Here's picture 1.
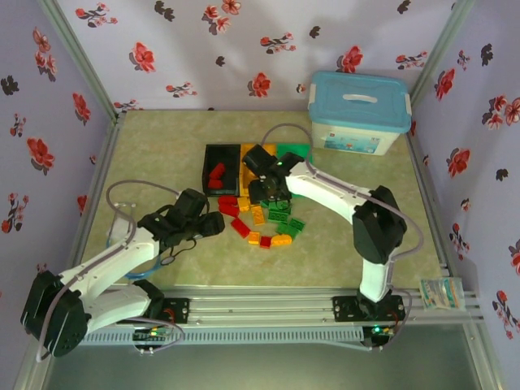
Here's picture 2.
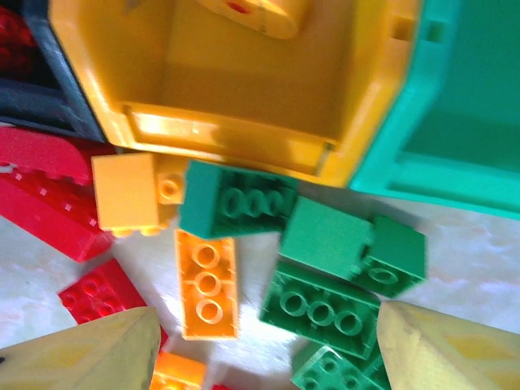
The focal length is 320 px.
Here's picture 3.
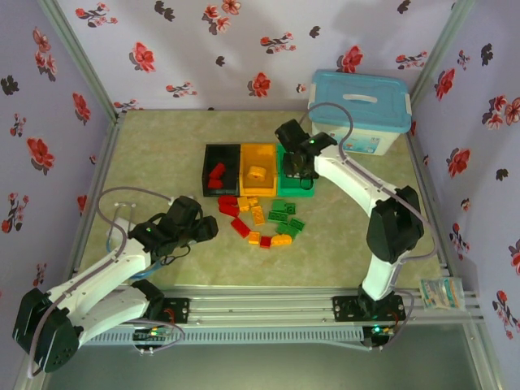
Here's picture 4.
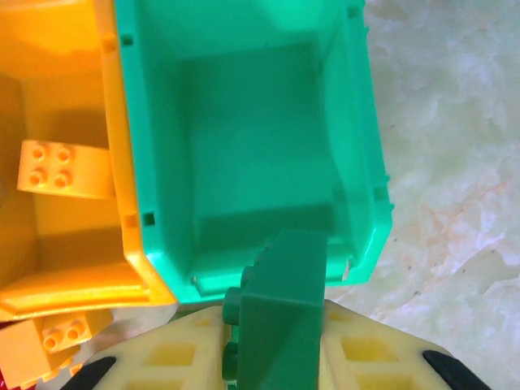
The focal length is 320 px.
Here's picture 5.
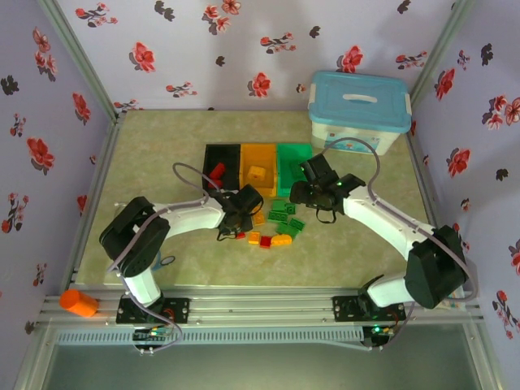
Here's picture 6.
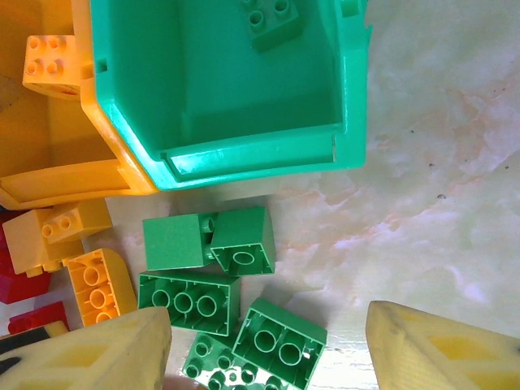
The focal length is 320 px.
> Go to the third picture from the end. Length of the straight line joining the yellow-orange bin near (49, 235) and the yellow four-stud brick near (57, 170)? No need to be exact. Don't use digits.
Seven centimetres.
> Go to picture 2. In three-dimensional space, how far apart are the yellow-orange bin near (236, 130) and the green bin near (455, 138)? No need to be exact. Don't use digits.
Thirteen centimetres.
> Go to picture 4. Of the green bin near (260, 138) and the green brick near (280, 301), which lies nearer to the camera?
The green brick.
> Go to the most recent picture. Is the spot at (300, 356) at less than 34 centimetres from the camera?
Yes.
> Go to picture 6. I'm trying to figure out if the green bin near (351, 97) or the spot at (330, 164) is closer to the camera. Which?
The green bin near (351, 97).
